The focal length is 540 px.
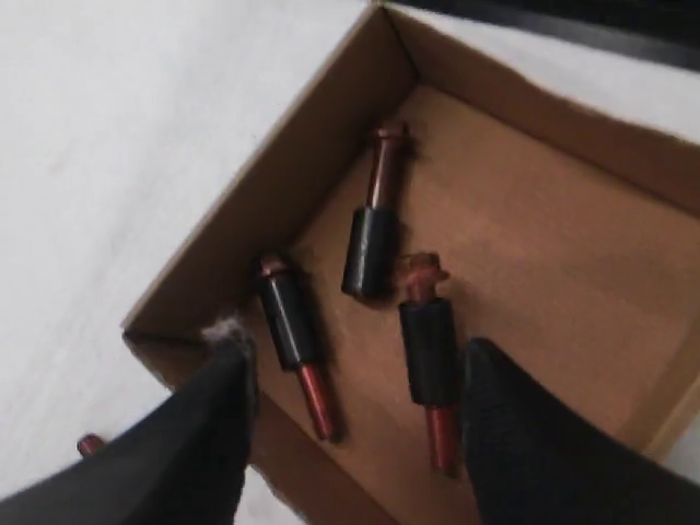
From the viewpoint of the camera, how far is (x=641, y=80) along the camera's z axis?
206 millimetres

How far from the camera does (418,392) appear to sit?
0.180 metres

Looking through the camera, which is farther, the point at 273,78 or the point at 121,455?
the point at 273,78

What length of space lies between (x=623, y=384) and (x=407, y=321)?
0.241ft

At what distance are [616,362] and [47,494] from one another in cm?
17.0

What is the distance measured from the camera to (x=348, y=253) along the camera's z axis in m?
0.210

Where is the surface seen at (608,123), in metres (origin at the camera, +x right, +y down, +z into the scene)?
(0.078, -0.036, 0.167)

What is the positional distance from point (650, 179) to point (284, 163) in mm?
128

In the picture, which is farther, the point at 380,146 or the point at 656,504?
the point at 380,146

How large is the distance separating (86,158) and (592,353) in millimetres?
264

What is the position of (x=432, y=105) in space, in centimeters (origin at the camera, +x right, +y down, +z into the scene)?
(3.3, -5.7, 23.1)

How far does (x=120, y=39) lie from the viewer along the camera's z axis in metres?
0.313

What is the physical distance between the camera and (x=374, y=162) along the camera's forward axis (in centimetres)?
21.7

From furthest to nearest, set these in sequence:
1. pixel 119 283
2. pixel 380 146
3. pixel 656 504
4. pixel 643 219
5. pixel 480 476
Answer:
pixel 119 283 → pixel 380 146 → pixel 643 219 → pixel 480 476 → pixel 656 504

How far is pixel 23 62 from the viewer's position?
0.336m

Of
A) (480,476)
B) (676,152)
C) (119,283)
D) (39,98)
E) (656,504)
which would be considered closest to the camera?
(656,504)

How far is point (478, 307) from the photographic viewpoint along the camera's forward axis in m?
0.200

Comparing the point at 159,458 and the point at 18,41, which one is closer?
the point at 159,458

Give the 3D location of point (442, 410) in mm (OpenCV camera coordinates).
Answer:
(29, 58, 180)

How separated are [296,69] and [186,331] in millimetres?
136

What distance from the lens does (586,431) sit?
0.270 feet

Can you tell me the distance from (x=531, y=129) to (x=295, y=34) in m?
0.132

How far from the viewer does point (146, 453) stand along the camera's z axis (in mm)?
75
